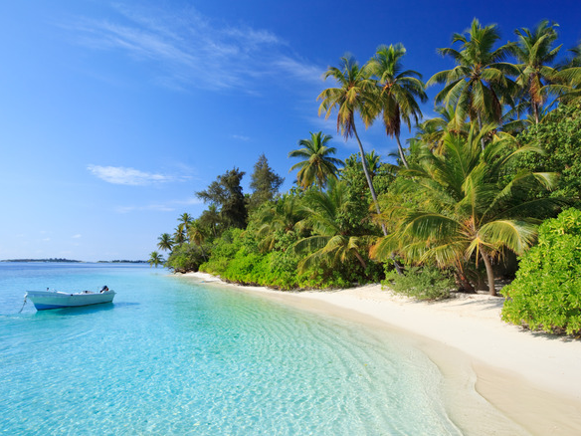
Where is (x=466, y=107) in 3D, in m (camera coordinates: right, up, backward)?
(10.43, 6.57, -18.65)

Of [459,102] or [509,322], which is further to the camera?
[459,102]

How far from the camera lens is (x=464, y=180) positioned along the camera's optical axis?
10.4m

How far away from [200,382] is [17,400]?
2.92 metres

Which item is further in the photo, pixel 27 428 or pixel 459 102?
pixel 459 102

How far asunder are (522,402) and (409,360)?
7.71ft

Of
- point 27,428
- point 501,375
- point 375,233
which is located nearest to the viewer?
point 27,428

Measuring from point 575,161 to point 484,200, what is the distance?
9.32ft

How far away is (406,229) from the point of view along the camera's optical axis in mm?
9518

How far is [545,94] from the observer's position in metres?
19.2

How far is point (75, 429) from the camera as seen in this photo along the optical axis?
4428 millimetres

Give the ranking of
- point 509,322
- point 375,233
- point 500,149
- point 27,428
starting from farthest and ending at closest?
point 375,233
point 500,149
point 509,322
point 27,428

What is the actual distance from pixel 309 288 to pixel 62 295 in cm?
1302

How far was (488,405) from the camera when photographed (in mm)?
4338

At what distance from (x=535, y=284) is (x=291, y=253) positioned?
46.8 feet

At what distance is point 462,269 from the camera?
11.6 metres

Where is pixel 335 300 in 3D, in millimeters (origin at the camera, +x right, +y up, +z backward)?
(2284, -4097, -15900)

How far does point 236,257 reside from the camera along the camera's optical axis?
95.8ft

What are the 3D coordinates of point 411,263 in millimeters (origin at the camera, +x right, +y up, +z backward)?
(5214, -1946, -13594)

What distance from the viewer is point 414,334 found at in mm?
8637

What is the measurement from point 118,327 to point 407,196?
1196 centimetres

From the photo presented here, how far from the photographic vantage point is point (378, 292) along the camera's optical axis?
15.6 m

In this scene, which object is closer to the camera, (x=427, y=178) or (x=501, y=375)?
(x=501, y=375)
